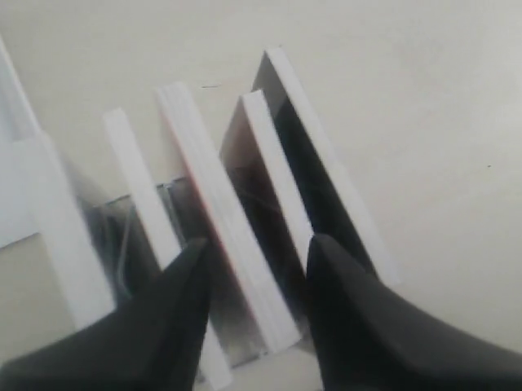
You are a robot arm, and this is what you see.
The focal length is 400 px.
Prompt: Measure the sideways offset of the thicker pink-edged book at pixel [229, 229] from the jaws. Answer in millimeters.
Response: 16mm left

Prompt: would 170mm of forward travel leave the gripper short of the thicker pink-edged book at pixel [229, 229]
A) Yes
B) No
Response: B

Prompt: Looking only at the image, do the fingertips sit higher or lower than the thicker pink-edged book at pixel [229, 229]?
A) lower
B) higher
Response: A

